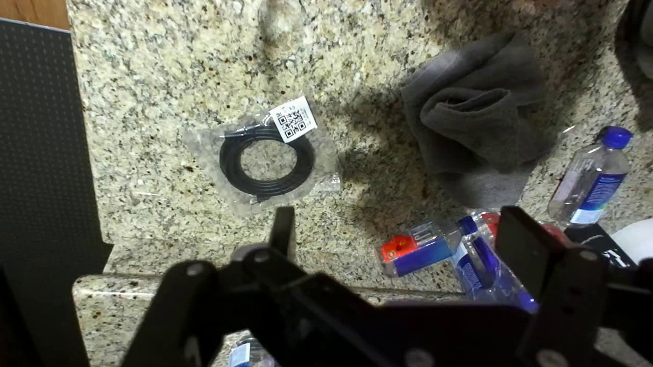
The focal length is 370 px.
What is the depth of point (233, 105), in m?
0.492
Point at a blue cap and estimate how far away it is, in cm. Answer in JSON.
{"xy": [618, 136], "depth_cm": 55.3}
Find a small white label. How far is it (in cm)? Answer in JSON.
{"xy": [291, 115], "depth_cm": 48.7}
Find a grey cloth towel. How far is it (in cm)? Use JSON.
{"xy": [470, 93], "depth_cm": 44.1}
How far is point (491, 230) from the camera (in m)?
0.640
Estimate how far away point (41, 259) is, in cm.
181.1
